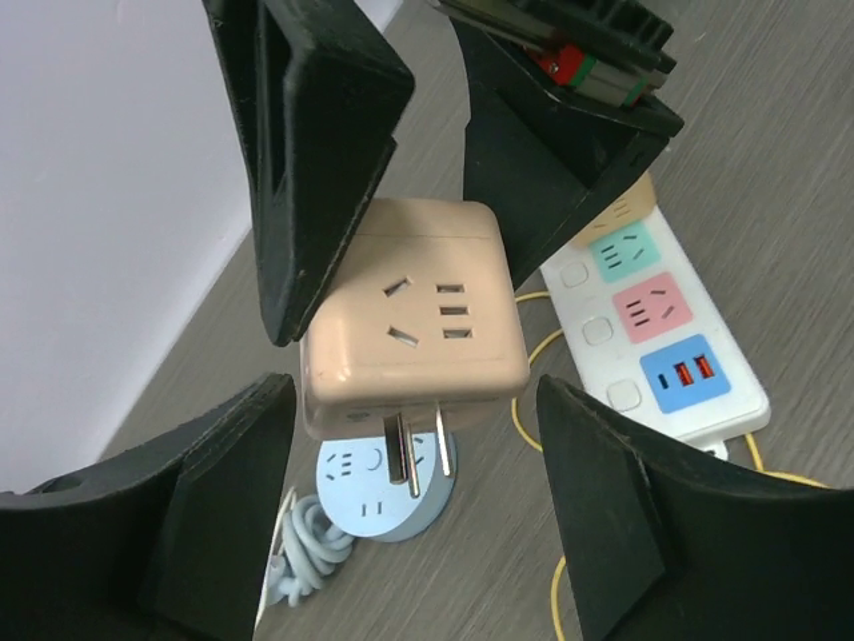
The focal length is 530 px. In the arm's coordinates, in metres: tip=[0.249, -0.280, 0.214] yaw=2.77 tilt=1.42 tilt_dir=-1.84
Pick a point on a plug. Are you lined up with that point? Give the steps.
Plug: pixel (414, 343)
Where the gripper would land if it went straight down: (416, 387)
Offset right in the image ≈ 0.013 m
Offset up in the image ≈ 0.002 m
Image right, in the arm's axes = (cos(yaw), sin(yaw)) = (cos(2.77), sin(2.77)) = (-0.932, 0.363)
Image up, in the arm's axes = (-sin(yaw), cos(yaw)) = (-0.363, -0.932)
Move = offset right × image right + offset up × image up = 0.013 × (-0.932, 0.363) + 0.002 × (-0.363, -0.932) = (-0.013, 0.003) m
Target = tip + move = (0.249, -0.280) + (-0.013, 0.003) = (0.236, -0.277) m
Length of the move = √((-0.013)² + 0.003²) = 0.013 m
Lined up (within 0.02 m)? 0.013 < 0.02, so yes
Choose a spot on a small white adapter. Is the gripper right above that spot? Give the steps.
Small white adapter: pixel (375, 508)
Where the gripper would land if it went straight down: (416, 387)
Offset right in the image ≈ -0.143 m
Offset up in the image ≈ 0.006 m (as if seen from straight overhead; perspective puts the point's pixel below the landing spot)
Image right, in the arm's axes = (cos(yaw), sin(yaw)) = (cos(2.77), sin(2.77)) = (-0.932, 0.363)
Image up, in the arm's axes = (-sin(yaw), cos(yaw)) = (-0.363, -0.932)
Move = offset right × image right + offset up × image up = -0.143 × (-0.932, 0.363) + 0.006 × (-0.363, -0.932) = (0.131, -0.058) m
Target = tip + move = (0.249, -0.280) + (0.131, -0.058) = (0.380, -0.338) m
Length of the move = √(0.131² + (-0.058)²) = 0.143 m
Lined up (within 0.02 m)? 0.143 ≥ 0.02, so no
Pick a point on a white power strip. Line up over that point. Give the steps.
White power strip: pixel (654, 347)
Where the gripper would land if it went straight down: (416, 387)
Offset right in the image ≈ 0.046 m
Offset up in the image ≈ 0.067 m
Image right, in the arm's axes = (cos(yaw), sin(yaw)) = (cos(2.77), sin(2.77)) = (-0.932, 0.363)
Image up, in the arm's axes = (-sin(yaw), cos(yaw)) = (-0.363, -0.932)
Move = offset right × image right + offset up × image up = 0.046 × (-0.932, 0.363) + 0.067 × (-0.363, -0.932) = (-0.067, -0.046) m
Target = tip + move = (0.249, -0.280) + (-0.067, -0.046) = (0.182, -0.326) m
Length of the move = √((-0.067)² + (-0.046)²) = 0.081 m
Lined up before the move (within 0.02 m)? 0.081 ≥ 0.02, so no
